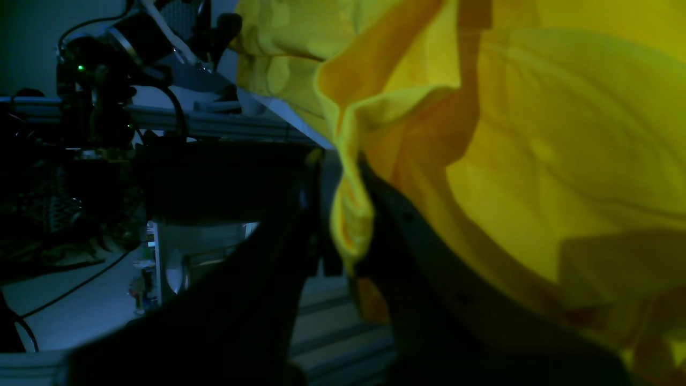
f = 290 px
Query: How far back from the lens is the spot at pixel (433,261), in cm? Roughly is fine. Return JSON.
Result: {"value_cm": 7}
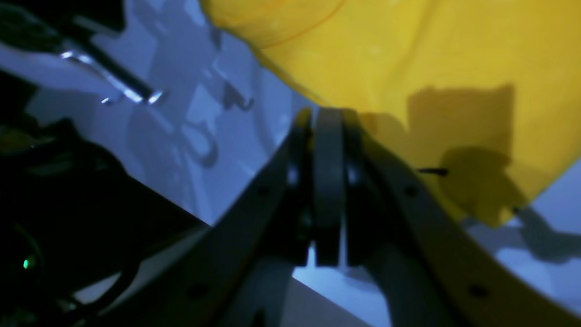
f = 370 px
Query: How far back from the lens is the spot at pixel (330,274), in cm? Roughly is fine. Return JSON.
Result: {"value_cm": 31}
